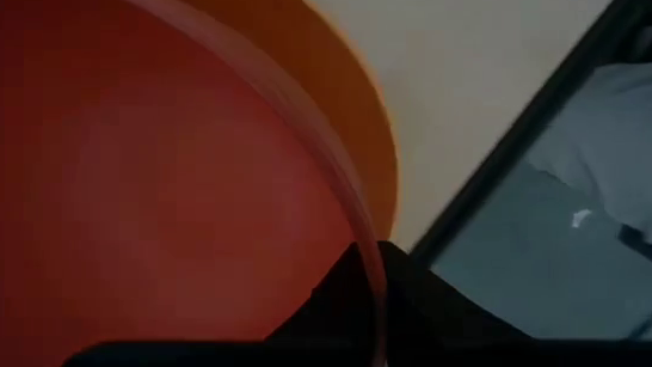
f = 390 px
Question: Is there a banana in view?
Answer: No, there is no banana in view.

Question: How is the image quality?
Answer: The image is dim and rather blurry.

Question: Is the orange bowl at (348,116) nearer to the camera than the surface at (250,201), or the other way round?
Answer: Looks like the surface at (250,201).

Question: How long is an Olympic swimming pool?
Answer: An Olympic swimming pool is 50 metres long.

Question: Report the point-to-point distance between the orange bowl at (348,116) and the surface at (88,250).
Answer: Just about 120 millimeters.

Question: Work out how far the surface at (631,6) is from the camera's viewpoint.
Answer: Somewhere near 201 millimeters.

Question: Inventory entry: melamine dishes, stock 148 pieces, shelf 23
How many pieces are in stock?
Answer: 148 pieces

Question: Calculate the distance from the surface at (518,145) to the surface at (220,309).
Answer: Straight line: 185 millimeters.

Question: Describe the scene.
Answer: A large red rounded object fills the left side, with an orange curved shape behind it on a pale surface. Dark shapes, likely part of the gripper, cross the bottom. A dark diagonal bar separates the pale surface from a grey area on the right.

